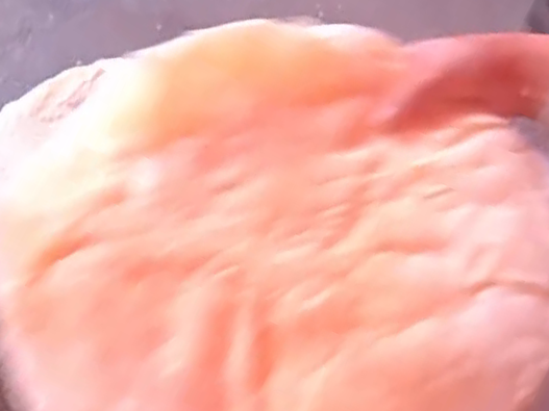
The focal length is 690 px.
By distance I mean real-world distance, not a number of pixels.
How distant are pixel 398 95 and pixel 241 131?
120 millimetres

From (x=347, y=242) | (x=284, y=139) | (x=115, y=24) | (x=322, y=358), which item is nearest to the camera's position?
(x=322, y=358)

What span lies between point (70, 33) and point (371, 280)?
1.560 m

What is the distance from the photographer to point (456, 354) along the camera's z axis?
0.391 metres

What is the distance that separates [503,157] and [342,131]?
0.118m

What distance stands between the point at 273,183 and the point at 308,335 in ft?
0.382

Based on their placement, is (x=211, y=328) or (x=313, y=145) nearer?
(x=211, y=328)

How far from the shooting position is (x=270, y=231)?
0.455 m

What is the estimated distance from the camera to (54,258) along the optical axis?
0.434 meters

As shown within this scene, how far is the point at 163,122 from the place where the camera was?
49.2 centimetres

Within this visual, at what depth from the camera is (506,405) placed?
0.382 m

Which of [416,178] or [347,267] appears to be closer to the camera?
[347,267]

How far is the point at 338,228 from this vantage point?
0.456 meters

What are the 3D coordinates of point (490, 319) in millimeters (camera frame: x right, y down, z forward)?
(132, 70, 408)

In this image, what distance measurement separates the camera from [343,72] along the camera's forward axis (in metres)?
0.520

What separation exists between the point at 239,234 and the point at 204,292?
1.87 inches

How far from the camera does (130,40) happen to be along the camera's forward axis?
1834 millimetres

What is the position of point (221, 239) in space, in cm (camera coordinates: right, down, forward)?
(-3.4, 2.3, 45.0)

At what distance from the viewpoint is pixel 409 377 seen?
38.8 cm

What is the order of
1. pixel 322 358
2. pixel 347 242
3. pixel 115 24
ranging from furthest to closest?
1. pixel 115 24
2. pixel 347 242
3. pixel 322 358

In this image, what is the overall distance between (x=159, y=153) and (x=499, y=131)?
0.239 meters

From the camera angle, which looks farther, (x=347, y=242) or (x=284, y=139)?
(x=284, y=139)

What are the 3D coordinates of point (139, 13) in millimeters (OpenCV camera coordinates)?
(-347, -494, 1864)
